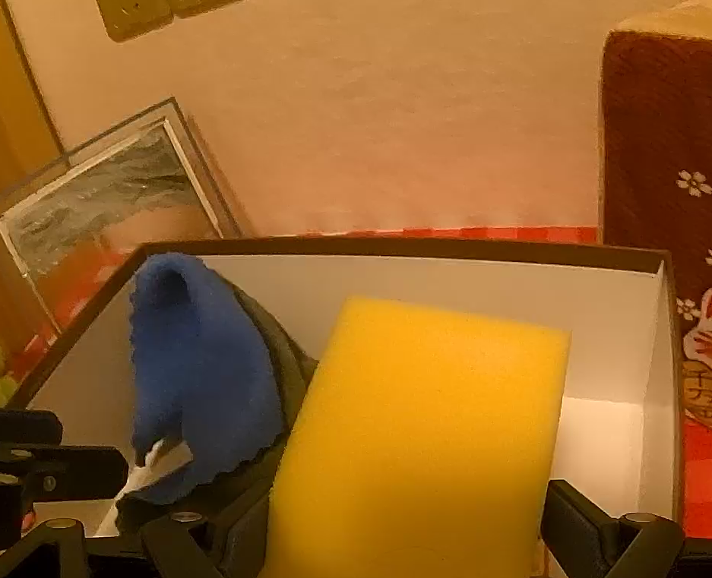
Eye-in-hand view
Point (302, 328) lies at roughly 377 mm from the camera.
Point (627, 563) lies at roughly 70 mm from the camera.
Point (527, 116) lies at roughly 440 mm from the camera.
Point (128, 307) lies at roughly 376 mm from the camera.
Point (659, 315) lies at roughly 252 mm from the camera.
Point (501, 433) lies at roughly 123 mm from the camera.
